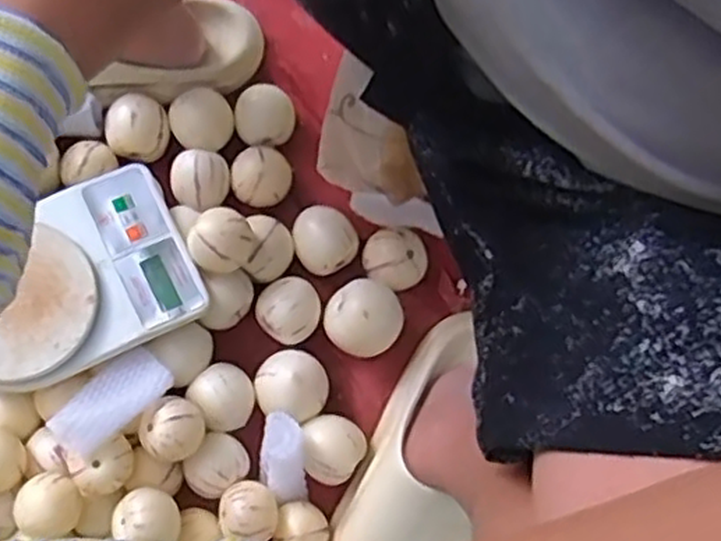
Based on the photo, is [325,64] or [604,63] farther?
[325,64]

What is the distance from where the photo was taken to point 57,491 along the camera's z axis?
0.607 meters

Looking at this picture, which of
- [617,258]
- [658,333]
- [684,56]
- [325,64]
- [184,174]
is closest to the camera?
[684,56]

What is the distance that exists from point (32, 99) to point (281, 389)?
464 mm

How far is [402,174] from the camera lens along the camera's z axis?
0.639 metres

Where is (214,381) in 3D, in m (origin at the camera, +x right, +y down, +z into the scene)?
(-0.128, 0.097, 0.673)

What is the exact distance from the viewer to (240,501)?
0.640m

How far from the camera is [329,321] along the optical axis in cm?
70.9

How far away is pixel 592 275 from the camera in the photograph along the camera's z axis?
0.389 meters

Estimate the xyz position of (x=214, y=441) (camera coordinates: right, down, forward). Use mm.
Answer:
(-128, 150, 672)

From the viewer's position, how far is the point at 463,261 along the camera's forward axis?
0.519m

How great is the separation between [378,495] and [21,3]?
0.504m

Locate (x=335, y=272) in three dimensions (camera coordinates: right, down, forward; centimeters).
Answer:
(-2.5, 0.2, 74.6)

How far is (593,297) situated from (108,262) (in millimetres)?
429

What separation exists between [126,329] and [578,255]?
38.3 centimetres

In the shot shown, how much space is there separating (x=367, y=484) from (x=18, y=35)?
0.508 m

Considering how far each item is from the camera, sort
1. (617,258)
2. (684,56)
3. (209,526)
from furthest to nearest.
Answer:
(209,526)
(617,258)
(684,56)

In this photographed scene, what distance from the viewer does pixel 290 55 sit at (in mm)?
803

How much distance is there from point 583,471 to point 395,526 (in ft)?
1.081

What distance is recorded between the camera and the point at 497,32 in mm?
355

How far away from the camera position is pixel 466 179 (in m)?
0.475

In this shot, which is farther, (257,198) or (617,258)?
(257,198)

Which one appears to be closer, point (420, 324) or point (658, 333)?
point (658, 333)
